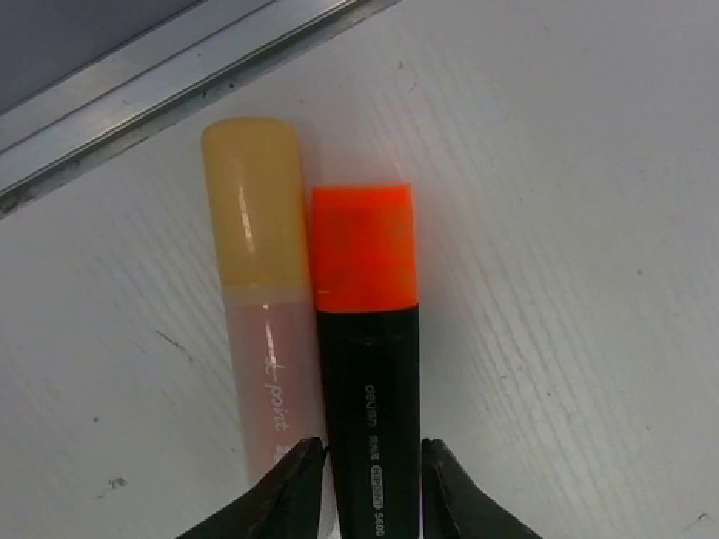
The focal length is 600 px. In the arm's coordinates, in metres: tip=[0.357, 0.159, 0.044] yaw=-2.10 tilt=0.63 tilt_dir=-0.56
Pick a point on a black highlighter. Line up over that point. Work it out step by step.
Black highlighter: at (370, 399)
Going straight down, the gripper lands at: (381, 431)
Error right in the picture ≈ -0.002 m
Error up in the picture ≈ 0.010 m
Picture right, in the arm's axes = (cos(yaw), sin(yaw)) = (cos(-2.10), sin(-2.10)) = (-0.505, -0.863)
Picture up, in the arm's axes = (-sin(yaw), cos(yaw)) = (0.863, -0.505)
Move = error right × picture right + error up × picture up = -0.002 × (-0.505, -0.863) + 0.010 × (0.863, -0.505) = (0.010, -0.003) m
Goal = tip + move = (0.357, 0.159) + (0.010, -0.003) = (0.367, 0.156) m
Length of the move = √(0.010² + (-0.003)²) = 0.010 m
Lined up before the move (within 0.02 m)? 0.010 < 0.02, so yes
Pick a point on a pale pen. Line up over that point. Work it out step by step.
Pale pen: at (262, 353)
Going straight down, the gripper lands at: (381, 431)
Error right in the picture ≈ -0.031 m
Error up in the picture ≈ 0.023 m
Picture right, in the arm's axes = (cos(yaw), sin(yaw)) = (cos(-2.10), sin(-2.10)) = (-0.505, -0.863)
Picture up, in the arm's axes = (-sin(yaw), cos(yaw)) = (0.863, -0.505)
Move = error right × picture right + error up × picture up = -0.031 × (-0.505, -0.863) + 0.023 × (0.863, -0.505) = (0.036, 0.015) m
Goal = tip + move = (0.357, 0.159) + (0.036, 0.015) = (0.393, 0.174) m
Length of the move = √(0.036² + 0.015²) = 0.039 m
Lined up before the move (within 0.02 m)? 0.039 ≥ 0.02, so no
